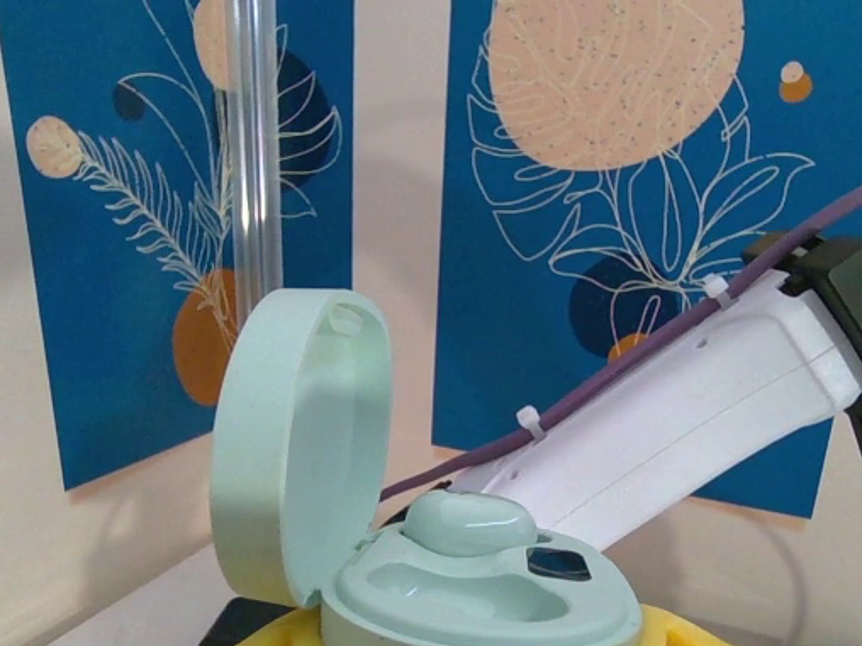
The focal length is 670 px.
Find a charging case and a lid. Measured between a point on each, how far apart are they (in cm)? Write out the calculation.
Charging case: pixel (481, 631), depth ~ 6.5 cm
Lid: pixel (274, 431), depth ~ 6.4 cm
Offset across the image ~ 2.8 cm
Depth offset = 6.5 - 6.4 = 0.1 cm
Distance = sqrt(offset across the image**2 + depth offset**2) = sqrt(2.8**2 + 0.1**2) = 2.8 cm
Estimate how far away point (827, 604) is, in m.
0.674
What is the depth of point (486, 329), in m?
0.742
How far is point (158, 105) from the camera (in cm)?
66.3
